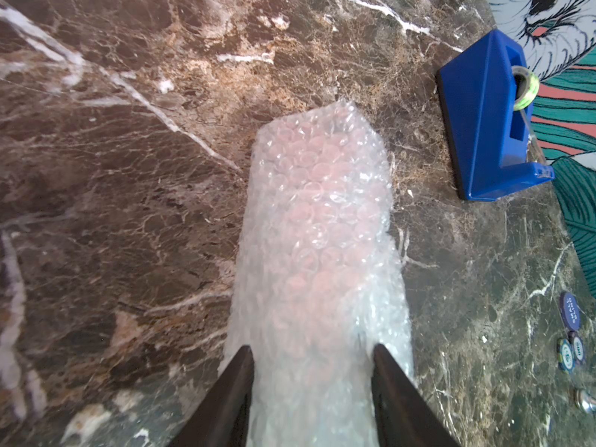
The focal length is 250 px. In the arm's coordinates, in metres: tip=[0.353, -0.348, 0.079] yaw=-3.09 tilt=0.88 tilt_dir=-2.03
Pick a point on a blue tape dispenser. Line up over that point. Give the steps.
Blue tape dispenser: pixel (490, 114)
Where the gripper would land: (310, 358)
Offset right in the picture ≈ 0.212 m
Offset up in the picture ≈ 0.179 m
Picture right, in the arm's axes = (cos(yaw), sin(yaw)) = (cos(-3.09), sin(-3.09)) = (-0.999, -0.052)
Picture up, in the arm's axes = (-sin(yaw), cos(yaw)) = (0.052, -0.999)
Move = offset right · picture right + offset up · picture up = 0.212 · (-0.999, -0.052) + 0.179 · (0.052, -0.999) = (-0.202, -0.190) m
New position = tip + move = (0.353, -0.348) + (-0.202, -0.190) = (0.151, -0.538) m
Distance to move = √((-0.202)² + (-0.190)²) = 0.277 m
Lined up before moving (within 0.02 m)? 0.277 ≥ 0.02, so no
